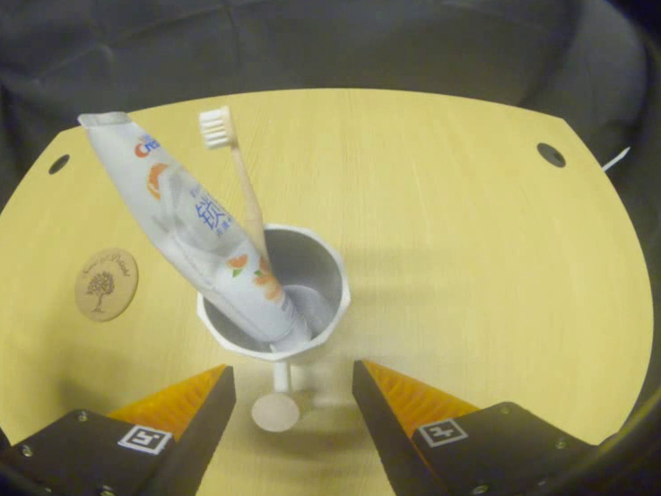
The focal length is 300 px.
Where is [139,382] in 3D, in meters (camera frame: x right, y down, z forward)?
(-0.163, 0.141, 0.190)

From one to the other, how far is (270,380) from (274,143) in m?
0.311

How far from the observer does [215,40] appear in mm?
358

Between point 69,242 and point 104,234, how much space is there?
6.6 cm

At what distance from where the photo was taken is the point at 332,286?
0.167 m

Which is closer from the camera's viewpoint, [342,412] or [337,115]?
[342,412]

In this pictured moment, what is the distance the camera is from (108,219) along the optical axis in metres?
0.276

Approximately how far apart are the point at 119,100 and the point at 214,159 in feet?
1.380

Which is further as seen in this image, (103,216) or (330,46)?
(330,46)

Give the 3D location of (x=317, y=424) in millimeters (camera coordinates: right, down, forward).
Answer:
(-4, 154, 184)

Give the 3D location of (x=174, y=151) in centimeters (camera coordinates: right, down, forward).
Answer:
(-21.9, -15.6, 34.7)

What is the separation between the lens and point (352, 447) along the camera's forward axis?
0.565 ft

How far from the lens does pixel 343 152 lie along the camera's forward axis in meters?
0.333

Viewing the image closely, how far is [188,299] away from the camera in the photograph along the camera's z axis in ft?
0.767

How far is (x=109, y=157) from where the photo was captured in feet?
0.231

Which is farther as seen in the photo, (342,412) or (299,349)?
(342,412)

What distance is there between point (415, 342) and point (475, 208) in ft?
0.560

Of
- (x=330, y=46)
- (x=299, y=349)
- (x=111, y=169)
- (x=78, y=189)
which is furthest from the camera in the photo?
(x=330, y=46)

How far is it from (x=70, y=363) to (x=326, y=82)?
0.602 metres

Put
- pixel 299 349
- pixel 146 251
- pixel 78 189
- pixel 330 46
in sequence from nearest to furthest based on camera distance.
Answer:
1. pixel 299 349
2. pixel 146 251
3. pixel 78 189
4. pixel 330 46

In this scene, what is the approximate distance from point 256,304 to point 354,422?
0.475ft

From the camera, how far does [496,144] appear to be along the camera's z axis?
339mm

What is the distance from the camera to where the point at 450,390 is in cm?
19.3
